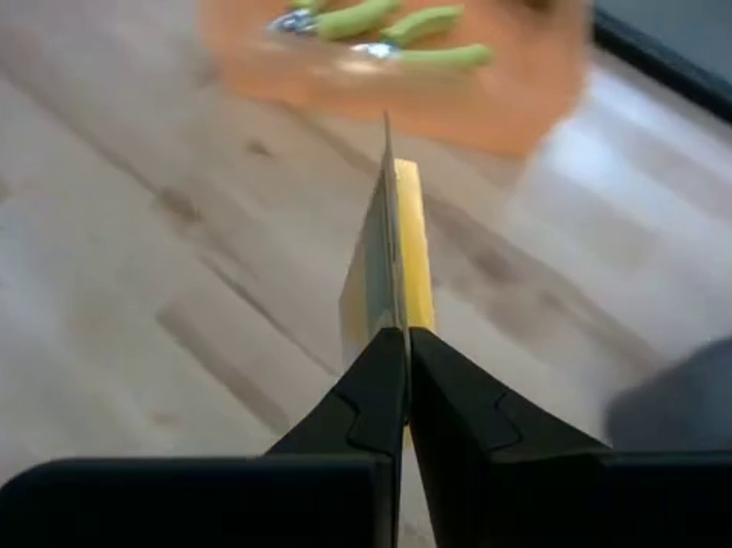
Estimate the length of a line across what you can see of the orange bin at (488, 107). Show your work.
Real size ≈ 24.3 cm
Edge pixels: (222, 77), (583, 77)
Size in pixels = 583 − 222 = 361 px
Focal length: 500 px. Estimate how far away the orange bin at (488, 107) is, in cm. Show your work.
Depth = focal length × real size ÷ size in pixels = 500 × 24.3 ÷ 361 = 33.7 cm
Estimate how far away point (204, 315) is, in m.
0.291
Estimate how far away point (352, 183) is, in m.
0.340
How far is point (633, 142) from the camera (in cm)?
37.8
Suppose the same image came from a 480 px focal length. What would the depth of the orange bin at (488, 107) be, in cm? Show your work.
Depth = focal length × real size ÷ size in pixels = 480 × 24.3 ÷ 361 = 32.3 cm
